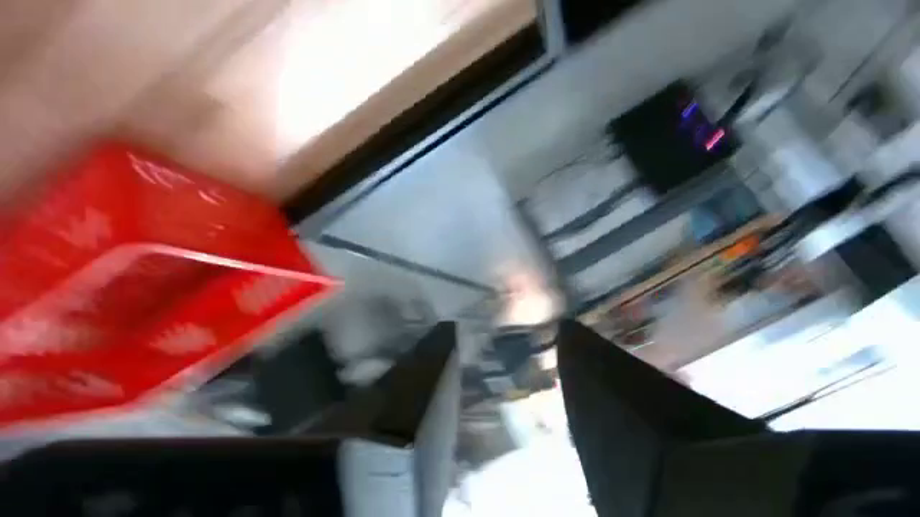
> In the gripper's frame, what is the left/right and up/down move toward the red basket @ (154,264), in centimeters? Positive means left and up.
(17.1, -3.0)
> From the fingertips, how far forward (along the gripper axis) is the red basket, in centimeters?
12.3
